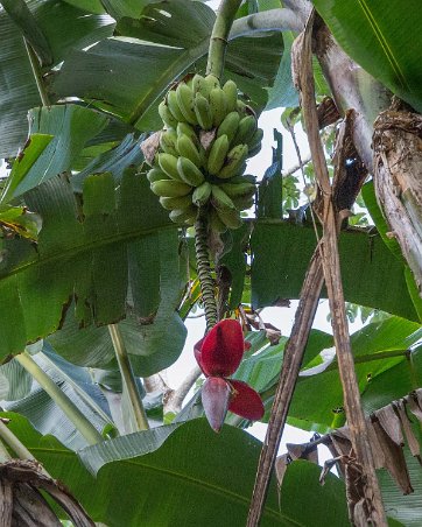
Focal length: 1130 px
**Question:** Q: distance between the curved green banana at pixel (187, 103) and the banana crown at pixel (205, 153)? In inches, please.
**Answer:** 6.1in

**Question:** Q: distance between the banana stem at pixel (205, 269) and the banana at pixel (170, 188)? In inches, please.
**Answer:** 19.1in

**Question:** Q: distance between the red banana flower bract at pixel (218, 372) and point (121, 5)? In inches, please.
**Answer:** 100.5in

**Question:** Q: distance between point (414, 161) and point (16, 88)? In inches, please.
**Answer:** 99.6in

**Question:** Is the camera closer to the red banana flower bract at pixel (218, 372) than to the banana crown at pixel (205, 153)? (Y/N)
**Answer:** Y

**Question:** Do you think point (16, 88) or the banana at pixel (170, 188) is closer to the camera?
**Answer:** The banana at pixel (170, 188)

